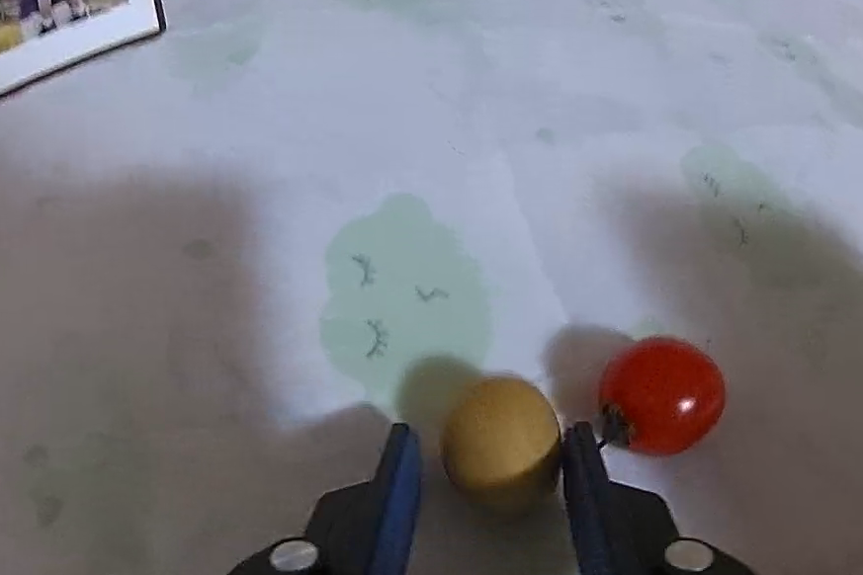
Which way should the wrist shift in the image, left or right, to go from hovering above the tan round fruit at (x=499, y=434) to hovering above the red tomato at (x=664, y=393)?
right
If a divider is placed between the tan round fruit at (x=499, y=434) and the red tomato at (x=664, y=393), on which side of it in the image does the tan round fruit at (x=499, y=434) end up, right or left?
left
